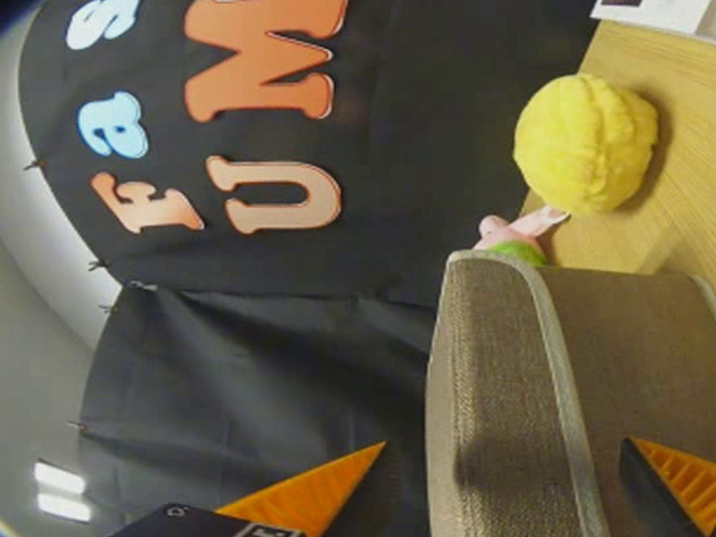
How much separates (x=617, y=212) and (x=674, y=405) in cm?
27.7

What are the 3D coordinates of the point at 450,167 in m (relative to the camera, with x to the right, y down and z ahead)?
(0.174, -0.233, 0.833)

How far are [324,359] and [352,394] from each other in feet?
0.447

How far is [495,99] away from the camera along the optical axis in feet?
2.242

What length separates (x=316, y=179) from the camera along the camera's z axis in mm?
900

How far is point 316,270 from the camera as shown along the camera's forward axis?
1170 millimetres

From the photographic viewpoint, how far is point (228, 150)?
846mm

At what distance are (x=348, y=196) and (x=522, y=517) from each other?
870 mm

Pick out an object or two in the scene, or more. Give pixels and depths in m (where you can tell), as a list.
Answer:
- storage box (564, 426)
- yellow ball (586, 142): 0.284 m

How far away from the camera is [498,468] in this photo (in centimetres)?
13.1

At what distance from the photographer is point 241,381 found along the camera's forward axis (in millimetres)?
1104

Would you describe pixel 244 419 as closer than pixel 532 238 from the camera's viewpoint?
No

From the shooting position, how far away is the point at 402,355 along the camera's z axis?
4.075 feet

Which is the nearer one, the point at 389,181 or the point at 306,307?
the point at 389,181

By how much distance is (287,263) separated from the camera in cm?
115.4

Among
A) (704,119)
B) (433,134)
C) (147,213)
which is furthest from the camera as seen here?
(147,213)

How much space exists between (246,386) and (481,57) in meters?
1.009

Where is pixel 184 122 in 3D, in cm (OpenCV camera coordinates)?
(-37.5, -32.9, 78.7)
